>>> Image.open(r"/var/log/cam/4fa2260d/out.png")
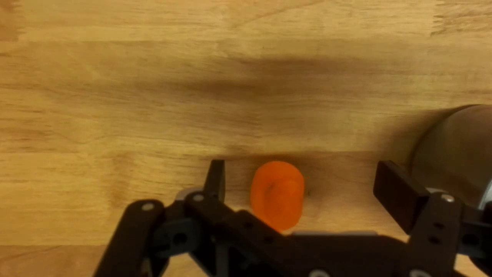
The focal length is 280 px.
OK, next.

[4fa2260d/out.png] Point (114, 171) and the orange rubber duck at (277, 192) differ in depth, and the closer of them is the orange rubber duck at (277, 192).
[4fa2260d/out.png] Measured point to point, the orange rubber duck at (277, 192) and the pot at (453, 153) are 4 inches apart.
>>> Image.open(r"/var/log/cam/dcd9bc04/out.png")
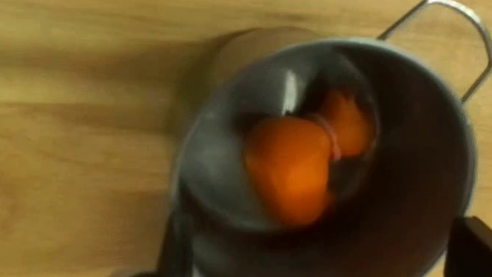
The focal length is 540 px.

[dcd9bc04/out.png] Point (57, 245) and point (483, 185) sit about 8 inches from each other.
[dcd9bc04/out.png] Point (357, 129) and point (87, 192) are 4 inches apart.
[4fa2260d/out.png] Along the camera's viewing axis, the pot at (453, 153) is 6 inches out.
